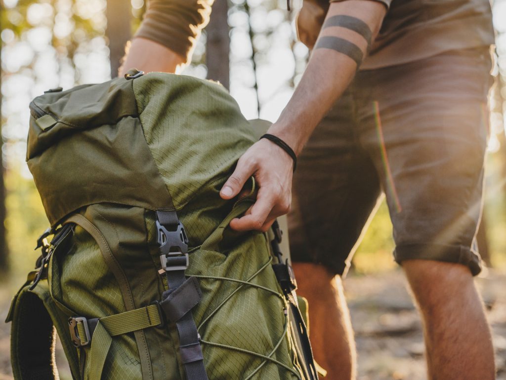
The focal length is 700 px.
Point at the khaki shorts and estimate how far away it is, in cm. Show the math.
Position in the image: (399, 162)
Endpoints: (313, 262), (488, 55)
Size in the image = √((488 - 313)² + (262 - 55)²) = 271 px
Physical size ≈ 45.5 cm
Distance from the camera = focal length · physical size / size in the image = 700 · 45.5 / 271 = 117.5 cm
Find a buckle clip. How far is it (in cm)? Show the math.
Position in the image: (173, 247)
Endpoints: (157, 220), (177, 270)
Size in the image = √((177 - 157)² + (270 - 220)²) = 54 px
Physical size ≈ 7.1 cm
Distance from the camera = focal length · physical size / size in the image = 700 · 7.1 / 54 = 92.0 cm
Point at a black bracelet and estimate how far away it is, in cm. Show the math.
Position in the image: (282, 146)
Endpoints: (266, 133), (296, 160)
Size in the image = √((296 - 266)² + (160 - 133)²) = 40 px
Physical size ≈ 6.0 cm
Distance from the camera = focal length · physical size / size in the image = 700 · 6.0 / 40 = 105.0 cm
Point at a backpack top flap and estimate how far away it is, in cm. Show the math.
Position in the image: (134, 143)
Endpoints: (26, 157), (268, 125)
Size in the image = √((268 - 26)² + (157 - 125)²) = 244 px
Physical size ≈ 34.4 cm
Distance from the camera = focal length · physical size / size in the image = 700 · 34.4 / 244 = 98.7 cm
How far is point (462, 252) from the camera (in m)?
1.089
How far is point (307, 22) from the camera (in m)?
1.290
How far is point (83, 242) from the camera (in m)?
0.963
